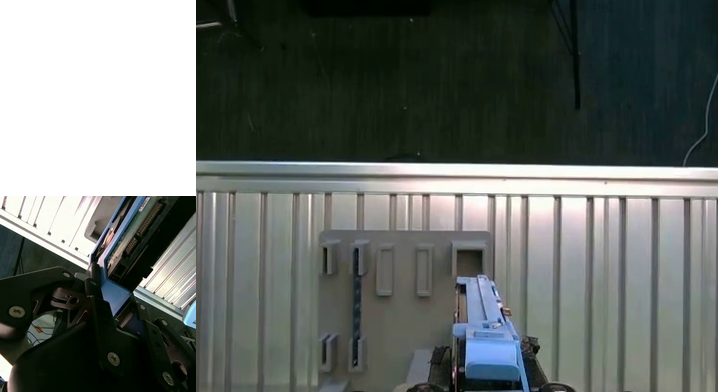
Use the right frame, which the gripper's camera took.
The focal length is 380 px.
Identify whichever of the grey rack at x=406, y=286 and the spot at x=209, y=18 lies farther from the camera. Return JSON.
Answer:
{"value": "spot at x=209, y=18"}
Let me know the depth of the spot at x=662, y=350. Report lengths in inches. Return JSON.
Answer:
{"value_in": 17.4}
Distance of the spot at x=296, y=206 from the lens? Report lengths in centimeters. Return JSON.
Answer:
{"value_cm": 45.9}
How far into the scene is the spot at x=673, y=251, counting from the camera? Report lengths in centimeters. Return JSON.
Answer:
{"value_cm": 44.7}
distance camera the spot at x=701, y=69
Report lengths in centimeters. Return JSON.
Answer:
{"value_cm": 129.6}
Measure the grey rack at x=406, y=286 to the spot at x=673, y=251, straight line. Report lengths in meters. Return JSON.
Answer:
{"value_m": 0.324}
